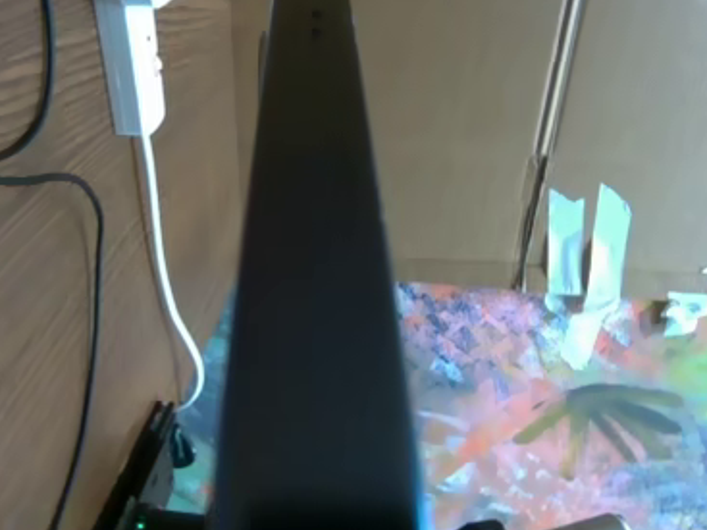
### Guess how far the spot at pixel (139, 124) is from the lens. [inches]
I'd say 19.5 in.

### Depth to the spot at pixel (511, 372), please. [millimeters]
It's 1127 mm away.

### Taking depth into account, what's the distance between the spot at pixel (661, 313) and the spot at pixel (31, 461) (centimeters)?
Around 96.3 cm, point to point.

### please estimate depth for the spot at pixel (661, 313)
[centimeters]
It's 104.4 cm away.

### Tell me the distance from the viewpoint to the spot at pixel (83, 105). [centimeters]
Approximately 43.8 cm.

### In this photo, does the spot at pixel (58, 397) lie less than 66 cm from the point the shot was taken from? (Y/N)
Y.

